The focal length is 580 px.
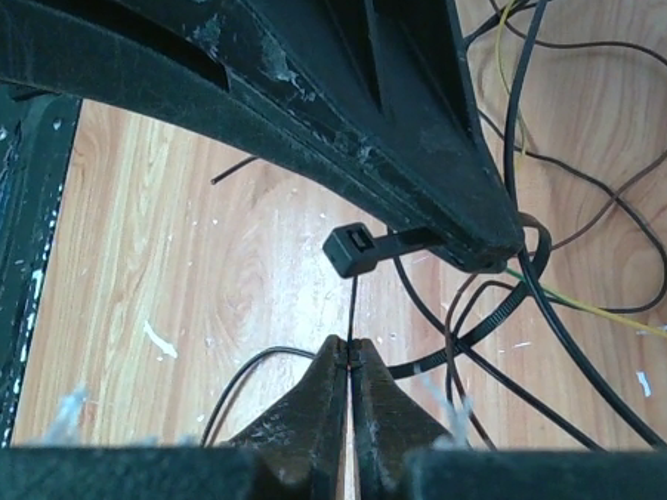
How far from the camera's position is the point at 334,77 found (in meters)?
0.111

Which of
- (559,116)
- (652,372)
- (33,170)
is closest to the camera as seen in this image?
(652,372)

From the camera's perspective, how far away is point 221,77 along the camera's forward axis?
0.116 m

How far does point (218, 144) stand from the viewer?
1.156 ft

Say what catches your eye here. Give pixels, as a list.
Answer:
- wires (644,173)

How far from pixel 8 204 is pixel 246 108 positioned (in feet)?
1.298

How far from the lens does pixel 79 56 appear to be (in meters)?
0.114

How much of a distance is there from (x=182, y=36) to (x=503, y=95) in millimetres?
200

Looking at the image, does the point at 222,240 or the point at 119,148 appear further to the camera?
the point at 119,148

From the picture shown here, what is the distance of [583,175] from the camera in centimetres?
24.3

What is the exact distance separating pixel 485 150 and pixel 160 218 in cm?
27.1

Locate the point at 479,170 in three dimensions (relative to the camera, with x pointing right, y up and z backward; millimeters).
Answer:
(30, 16, -119)

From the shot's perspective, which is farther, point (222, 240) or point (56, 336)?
point (56, 336)

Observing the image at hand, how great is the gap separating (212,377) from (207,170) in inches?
4.91

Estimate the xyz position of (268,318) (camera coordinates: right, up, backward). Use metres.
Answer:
(-0.033, -0.035, -0.295)

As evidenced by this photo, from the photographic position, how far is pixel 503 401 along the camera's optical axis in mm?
229

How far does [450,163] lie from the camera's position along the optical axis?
0.116 meters

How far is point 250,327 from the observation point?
0.980 feet
